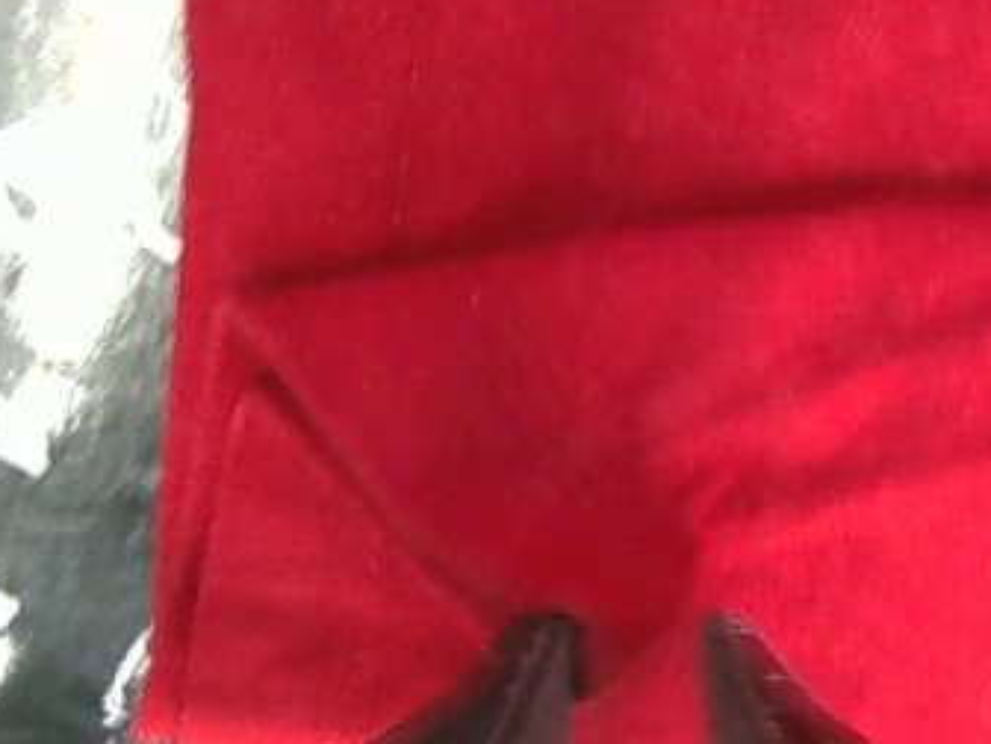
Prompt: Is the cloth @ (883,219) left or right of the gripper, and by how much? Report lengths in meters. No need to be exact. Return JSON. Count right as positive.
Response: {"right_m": 0.03}

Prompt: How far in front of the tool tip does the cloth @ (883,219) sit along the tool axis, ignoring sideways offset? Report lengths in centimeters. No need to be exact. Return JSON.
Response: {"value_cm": 4}

